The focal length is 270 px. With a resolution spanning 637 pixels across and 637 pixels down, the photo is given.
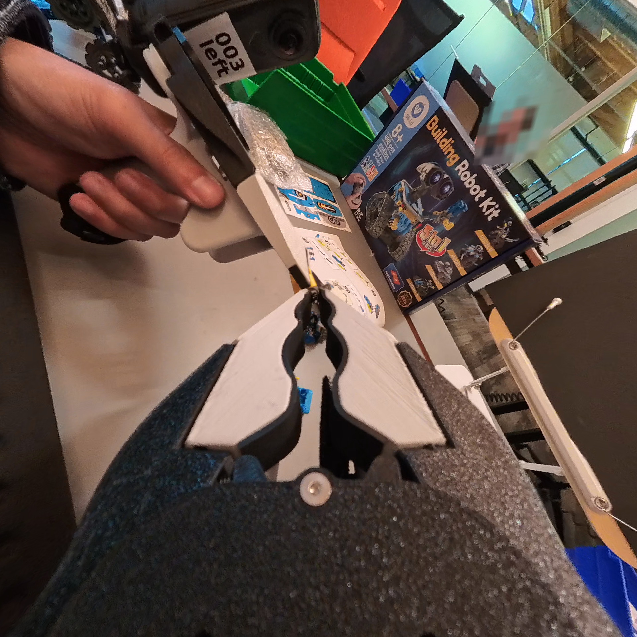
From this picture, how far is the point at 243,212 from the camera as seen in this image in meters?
0.152

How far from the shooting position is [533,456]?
6.720 ft

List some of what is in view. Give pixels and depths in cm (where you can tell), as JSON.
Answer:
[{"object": "yellow beam", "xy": [312, 277]}, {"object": "kit box", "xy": [438, 206], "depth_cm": 43.8}]

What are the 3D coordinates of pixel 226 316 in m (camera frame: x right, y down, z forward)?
(-0.090, -0.002, 0.262)

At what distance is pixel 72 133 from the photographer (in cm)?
14.2

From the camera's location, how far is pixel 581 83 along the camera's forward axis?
3.093 m

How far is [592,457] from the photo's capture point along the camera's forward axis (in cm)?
32.0

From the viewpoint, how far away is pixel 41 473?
133 mm

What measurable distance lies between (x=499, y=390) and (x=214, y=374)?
322.0 cm

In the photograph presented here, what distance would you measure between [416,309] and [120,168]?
453 millimetres

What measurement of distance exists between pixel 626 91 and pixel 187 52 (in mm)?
5506

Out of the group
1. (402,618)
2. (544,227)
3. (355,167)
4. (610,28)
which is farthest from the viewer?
(610,28)

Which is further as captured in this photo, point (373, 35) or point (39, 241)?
point (373, 35)

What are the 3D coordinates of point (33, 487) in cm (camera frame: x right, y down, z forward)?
(-13.7, 8.1, 12.9)

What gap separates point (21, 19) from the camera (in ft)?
0.443

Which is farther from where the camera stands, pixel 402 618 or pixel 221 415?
pixel 221 415

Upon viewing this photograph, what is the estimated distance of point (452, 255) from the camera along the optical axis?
43.1cm

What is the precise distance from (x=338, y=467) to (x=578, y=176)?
5.367m
